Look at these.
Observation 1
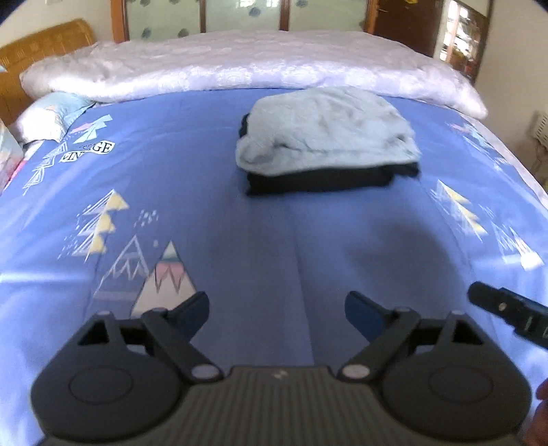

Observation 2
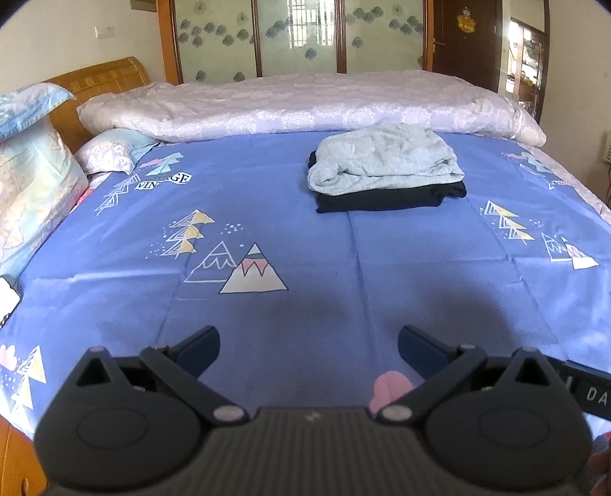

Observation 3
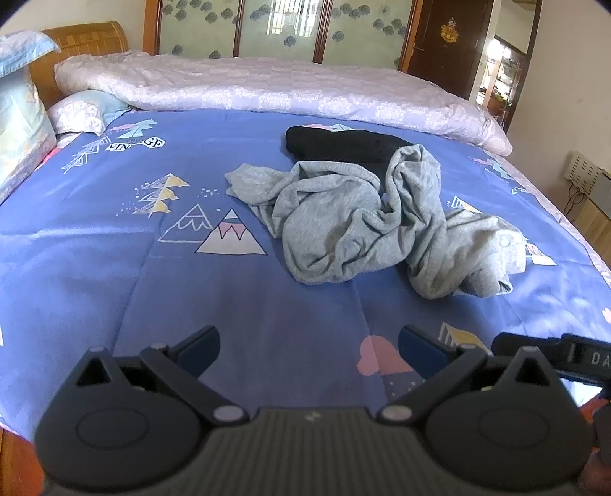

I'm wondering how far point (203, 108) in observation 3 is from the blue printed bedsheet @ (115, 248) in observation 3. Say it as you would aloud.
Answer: Sixty-seven centimetres
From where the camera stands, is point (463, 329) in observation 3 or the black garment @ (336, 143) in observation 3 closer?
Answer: Point (463, 329) in observation 3
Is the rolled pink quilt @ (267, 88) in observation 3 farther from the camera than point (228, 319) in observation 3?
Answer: Yes
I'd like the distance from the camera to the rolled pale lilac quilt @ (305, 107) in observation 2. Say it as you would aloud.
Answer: Eighty-five centimetres
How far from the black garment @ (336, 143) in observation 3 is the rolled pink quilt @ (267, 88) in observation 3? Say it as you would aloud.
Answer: Forty-seven centimetres
